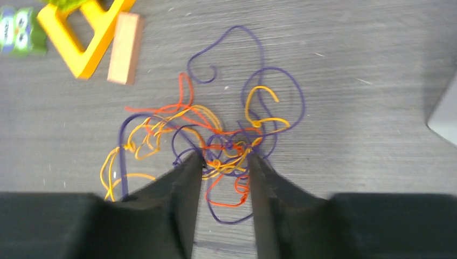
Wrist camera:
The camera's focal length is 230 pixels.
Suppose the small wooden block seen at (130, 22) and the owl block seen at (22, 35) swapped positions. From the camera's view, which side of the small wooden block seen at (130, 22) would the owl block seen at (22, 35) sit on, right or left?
Right
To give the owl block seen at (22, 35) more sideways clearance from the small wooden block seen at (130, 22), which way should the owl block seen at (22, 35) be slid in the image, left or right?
Left
